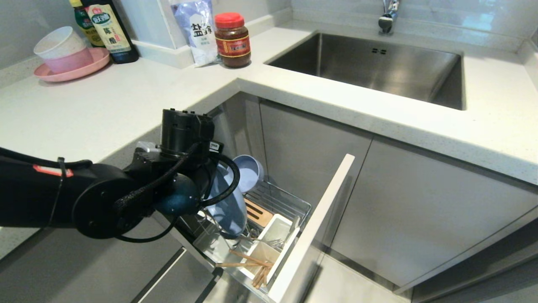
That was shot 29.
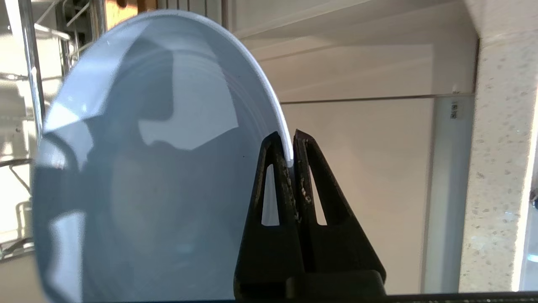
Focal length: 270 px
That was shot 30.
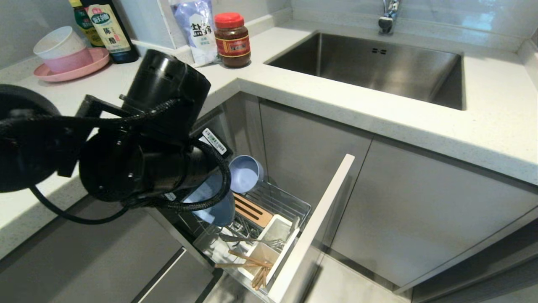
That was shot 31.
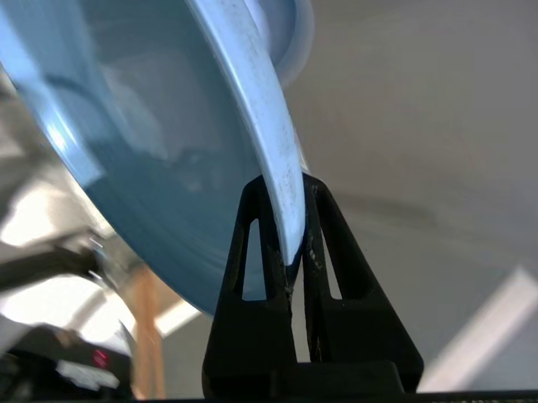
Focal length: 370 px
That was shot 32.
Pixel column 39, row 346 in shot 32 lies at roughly 58.4 centimeters from the camera.
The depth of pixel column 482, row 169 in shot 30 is 23.4 centimeters.
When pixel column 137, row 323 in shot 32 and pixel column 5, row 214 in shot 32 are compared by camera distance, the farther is pixel column 5, row 214 in shot 32.
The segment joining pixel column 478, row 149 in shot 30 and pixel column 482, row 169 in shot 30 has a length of 1.8 centimeters.
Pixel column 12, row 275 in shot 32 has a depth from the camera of 74.5 centimeters.
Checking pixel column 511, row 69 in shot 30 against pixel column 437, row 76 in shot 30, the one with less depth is pixel column 511, row 69 in shot 30.
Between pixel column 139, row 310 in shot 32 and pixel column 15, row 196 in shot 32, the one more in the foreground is pixel column 139, row 310 in shot 32.
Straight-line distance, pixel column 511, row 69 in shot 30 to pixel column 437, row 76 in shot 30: 5.6 centimeters.
